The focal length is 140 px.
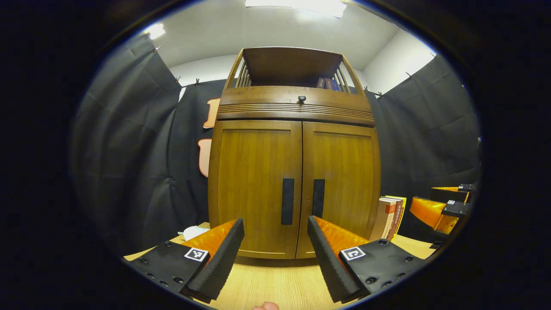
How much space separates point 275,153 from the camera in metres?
0.408

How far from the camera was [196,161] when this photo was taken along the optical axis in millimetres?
888

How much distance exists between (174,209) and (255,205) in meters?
0.804

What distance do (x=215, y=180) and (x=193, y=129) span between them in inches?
29.66

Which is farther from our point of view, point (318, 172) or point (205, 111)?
point (205, 111)

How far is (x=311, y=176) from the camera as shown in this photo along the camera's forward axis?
39.8 centimetres

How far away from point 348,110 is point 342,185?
29.5 centimetres

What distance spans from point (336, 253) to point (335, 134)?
40.9 cm

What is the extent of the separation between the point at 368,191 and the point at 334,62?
80.9cm

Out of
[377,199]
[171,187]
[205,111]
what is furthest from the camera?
[205,111]

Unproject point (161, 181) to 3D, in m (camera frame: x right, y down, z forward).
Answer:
(-0.783, 0.189, 0.698)

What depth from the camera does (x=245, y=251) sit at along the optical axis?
37.0cm

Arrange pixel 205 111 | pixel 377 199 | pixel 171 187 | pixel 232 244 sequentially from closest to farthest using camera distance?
pixel 232 244 < pixel 377 199 < pixel 171 187 < pixel 205 111

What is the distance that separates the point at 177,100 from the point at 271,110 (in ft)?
3.464

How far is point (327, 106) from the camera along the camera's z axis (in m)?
0.421

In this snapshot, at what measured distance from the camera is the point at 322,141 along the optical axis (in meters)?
0.410

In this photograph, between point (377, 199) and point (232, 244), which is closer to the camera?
point (232, 244)

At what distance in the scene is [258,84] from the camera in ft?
3.002

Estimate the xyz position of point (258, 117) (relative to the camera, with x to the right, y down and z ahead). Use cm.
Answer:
(-5.0, -14.2, 42.1)

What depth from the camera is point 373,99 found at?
3.295ft

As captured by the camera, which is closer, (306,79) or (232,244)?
(232,244)

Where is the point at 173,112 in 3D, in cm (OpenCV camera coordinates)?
(-83.3, -41.3, 85.0)

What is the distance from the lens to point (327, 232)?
104 millimetres
